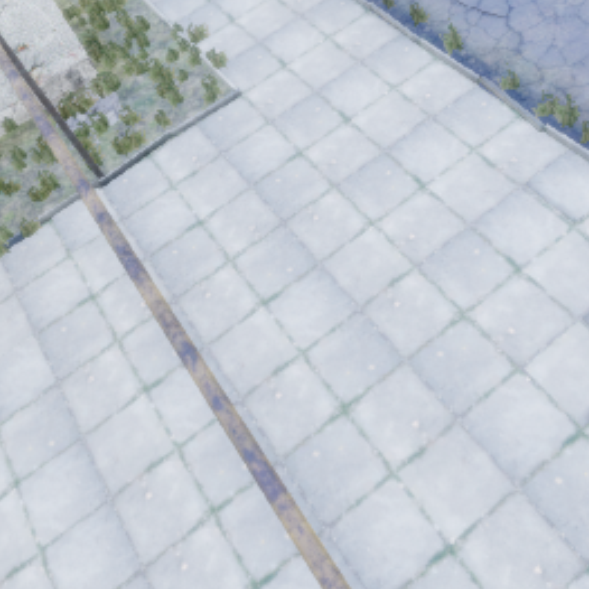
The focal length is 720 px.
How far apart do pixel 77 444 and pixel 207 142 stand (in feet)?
17.5

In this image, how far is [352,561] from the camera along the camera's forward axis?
8.56 meters

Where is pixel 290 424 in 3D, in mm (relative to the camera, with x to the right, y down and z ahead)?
(-41, 1566, 9514)

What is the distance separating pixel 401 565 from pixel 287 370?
275 cm

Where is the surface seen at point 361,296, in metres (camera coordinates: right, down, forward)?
(0.95, -0.04, 10.13)

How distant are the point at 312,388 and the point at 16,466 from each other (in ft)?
13.6

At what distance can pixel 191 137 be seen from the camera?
12.6 metres

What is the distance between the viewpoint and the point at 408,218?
10544mm

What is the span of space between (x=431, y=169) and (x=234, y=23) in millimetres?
5736

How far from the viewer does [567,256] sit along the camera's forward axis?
9597mm

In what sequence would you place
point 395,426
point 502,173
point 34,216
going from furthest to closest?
point 34,216 > point 502,173 > point 395,426

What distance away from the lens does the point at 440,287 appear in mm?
9873

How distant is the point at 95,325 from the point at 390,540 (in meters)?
5.31

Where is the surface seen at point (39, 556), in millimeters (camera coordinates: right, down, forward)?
(-3123, 3112, 9573)

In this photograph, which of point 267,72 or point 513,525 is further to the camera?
point 267,72

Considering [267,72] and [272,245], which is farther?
[267,72]

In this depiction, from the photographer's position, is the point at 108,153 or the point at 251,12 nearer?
the point at 108,153

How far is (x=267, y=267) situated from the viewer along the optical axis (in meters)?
10.8

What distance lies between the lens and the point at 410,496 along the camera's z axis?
8714 mm

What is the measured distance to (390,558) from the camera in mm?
8464

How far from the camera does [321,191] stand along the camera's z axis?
1122cm

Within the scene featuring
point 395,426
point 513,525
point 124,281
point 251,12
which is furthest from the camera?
point 251,12

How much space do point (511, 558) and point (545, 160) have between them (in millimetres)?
5494
